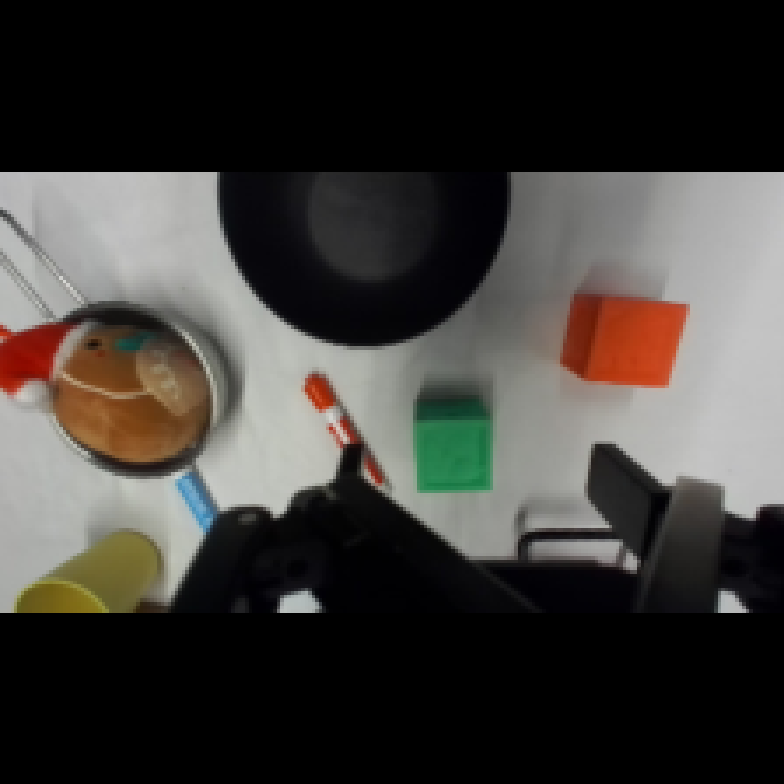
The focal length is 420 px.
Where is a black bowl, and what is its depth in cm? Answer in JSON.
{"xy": [365, 246], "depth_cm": 31.3}
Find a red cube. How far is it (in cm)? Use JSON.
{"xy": [624, 337], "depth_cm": 27.1}
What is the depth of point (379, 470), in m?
0.356
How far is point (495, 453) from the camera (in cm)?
35.1
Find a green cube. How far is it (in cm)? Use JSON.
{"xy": [453, 439], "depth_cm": 29.6}
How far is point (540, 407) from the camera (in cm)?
33.9
